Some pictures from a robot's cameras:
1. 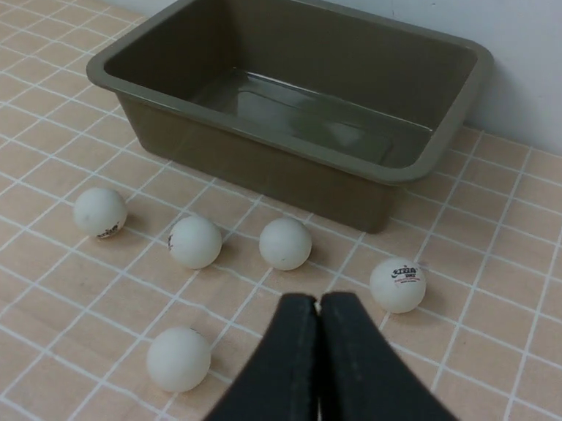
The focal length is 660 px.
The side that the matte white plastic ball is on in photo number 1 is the left.
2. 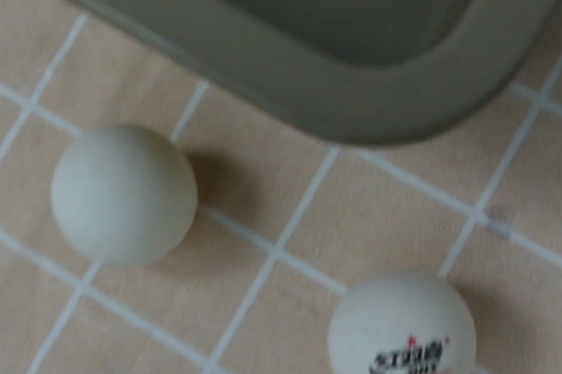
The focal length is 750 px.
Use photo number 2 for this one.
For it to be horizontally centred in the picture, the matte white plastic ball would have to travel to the right.
